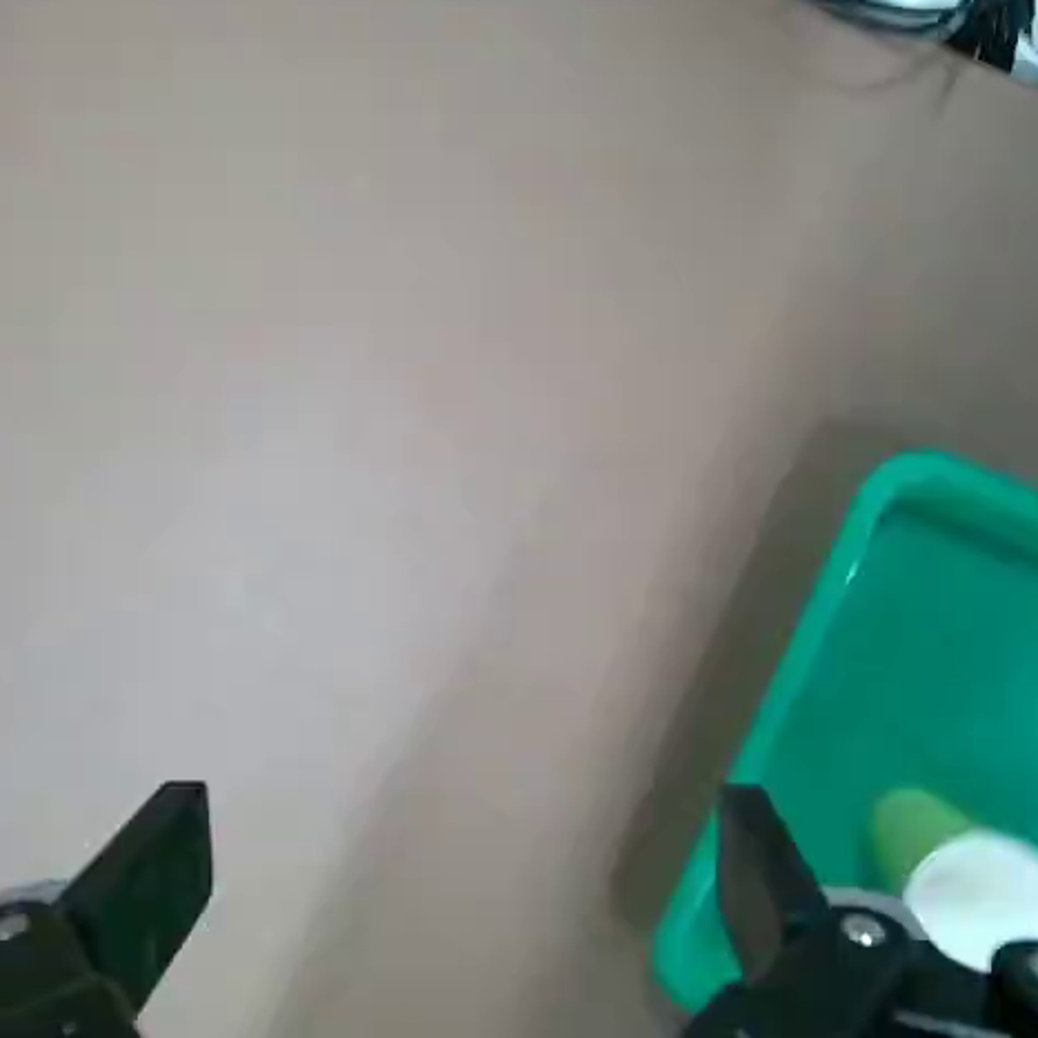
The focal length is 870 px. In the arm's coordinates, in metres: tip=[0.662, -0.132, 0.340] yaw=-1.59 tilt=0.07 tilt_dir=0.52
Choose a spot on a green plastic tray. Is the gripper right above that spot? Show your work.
Green plastic tray: pixel (1003, 650)
Where the gripper would land: (533, 569)
Error right in the image ≈ 0.261 m
Error up in the image ≈ -0.044 m
Image right, in the arm's axes = (cos(yaw), sin(yaw)) = (cos(-1.59), sin(-1.59)) = (-0.019, -1.000)
Image up, in the arm's axes = (-sin(yaw), cos(yaw)) = (1.000, -0.019)
Move = error right × image right + error up × image up = 0.261 × (-0.019, -1.000) + (-0.044) × (1.000, -0.019) = (-0.049, -0.260) m
New position = tip + move = (0.662, -0.132) + (-0.049, -0.260) = (0.613, -0.392) m
Length of the move = √((-0.049)² + (-0.260)²) = 0.265 m
Lined up (within 0.02 m)? 0.265 ≥ 0.02, so no
